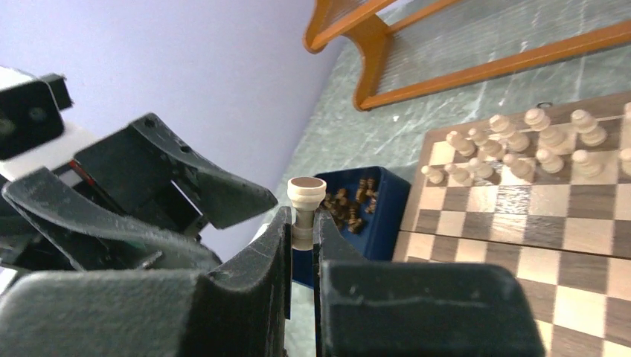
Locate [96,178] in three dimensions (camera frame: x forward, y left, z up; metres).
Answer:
(0.204, 0.144, -0.001)

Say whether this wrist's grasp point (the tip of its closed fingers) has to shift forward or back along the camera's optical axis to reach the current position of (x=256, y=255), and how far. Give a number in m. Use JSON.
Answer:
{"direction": "back", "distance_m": 0.058}

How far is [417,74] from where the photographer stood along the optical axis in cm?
54.0

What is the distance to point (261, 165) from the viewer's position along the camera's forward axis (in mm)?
808

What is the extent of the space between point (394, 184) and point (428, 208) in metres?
0.061

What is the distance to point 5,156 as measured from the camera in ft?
0.627

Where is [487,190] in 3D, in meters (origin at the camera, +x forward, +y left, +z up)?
(0.337, -0.175, -0.014)

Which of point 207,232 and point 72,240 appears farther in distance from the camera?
point 207,232

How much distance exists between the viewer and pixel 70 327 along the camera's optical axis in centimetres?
3.1

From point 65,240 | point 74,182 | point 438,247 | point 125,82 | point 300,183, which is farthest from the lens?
point 125,82

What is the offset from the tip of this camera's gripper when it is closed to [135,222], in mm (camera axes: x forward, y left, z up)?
(30, 98, -7)

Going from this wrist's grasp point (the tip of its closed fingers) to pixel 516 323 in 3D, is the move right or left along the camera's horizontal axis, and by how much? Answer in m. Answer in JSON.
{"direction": "right", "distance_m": 0.024}

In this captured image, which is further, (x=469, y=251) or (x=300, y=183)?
(x=469, y=251)

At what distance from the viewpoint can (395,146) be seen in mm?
524

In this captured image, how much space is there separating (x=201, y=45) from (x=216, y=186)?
0.600m

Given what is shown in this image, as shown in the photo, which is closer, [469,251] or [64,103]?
[64,103]

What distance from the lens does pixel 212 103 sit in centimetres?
73.3

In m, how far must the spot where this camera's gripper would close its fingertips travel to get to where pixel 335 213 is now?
0.368

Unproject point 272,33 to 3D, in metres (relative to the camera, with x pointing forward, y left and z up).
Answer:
(0.777, 0.118, 0.348)

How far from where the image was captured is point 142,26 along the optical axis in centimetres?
64.8

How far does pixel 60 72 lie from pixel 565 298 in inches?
32.15

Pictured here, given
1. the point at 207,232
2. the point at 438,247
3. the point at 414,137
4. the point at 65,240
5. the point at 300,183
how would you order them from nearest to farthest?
the point at 300,183 < the point at 65,240 < the point at 438,247 < the point at 414,137 < the point at 207,232

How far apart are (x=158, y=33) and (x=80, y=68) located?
0.533 feet

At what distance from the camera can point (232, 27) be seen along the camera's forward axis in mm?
731

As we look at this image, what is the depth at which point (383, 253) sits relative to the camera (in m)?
0.408

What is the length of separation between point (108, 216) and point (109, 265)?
0.033m

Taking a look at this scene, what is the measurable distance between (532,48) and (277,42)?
0.566 metres
